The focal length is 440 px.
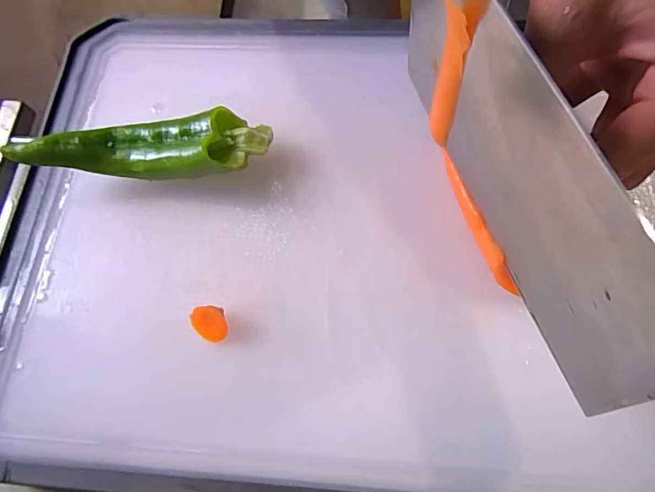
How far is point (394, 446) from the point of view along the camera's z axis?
0.188 metres

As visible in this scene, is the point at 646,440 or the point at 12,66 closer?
the point at 646,440

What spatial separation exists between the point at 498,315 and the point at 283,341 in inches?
4.11

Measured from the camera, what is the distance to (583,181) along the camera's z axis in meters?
0.114

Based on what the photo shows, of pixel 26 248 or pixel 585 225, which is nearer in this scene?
pixel 585 225

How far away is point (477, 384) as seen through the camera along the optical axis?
19.1 cm

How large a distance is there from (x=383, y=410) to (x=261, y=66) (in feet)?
0.703

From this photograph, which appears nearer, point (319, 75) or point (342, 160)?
point (342, 160)

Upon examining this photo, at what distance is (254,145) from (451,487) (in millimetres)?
191

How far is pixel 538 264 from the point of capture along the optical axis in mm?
151

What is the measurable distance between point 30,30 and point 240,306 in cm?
66.8

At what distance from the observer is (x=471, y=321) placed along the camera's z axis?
20.1cm

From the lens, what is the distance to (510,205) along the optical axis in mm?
163

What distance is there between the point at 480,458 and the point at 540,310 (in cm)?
7.5

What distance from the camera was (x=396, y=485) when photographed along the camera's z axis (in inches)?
7.15

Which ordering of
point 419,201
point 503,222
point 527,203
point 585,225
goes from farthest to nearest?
1. point 419,201
2. point 503,222
3. point 527,203
4. point 585,225

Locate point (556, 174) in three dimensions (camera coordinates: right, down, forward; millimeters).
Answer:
(69, -21, 126)

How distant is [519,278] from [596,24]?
3.71 inches

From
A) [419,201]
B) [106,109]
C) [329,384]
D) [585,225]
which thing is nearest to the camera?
[585,225]

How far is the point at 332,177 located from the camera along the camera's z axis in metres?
0.239

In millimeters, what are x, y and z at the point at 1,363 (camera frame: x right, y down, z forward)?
(-160, 60, 241)

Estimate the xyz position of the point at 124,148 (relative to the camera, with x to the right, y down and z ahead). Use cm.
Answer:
(-10.2, -4.9, 25.1)

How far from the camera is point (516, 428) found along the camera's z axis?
0.594 feet
